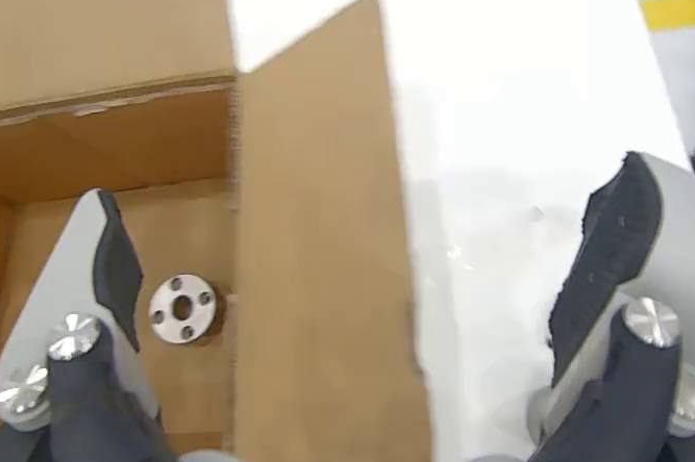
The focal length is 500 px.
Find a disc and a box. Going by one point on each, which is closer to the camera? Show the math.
Disc: at (184, 310), depth ≈ 41.6 cm
Box: at (32, 72), depth ≈ 33.3 cm
Depths: 33.3 < 41.6
Closer: box
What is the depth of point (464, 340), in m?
0.399
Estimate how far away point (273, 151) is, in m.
0.253
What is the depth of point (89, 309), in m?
0.089
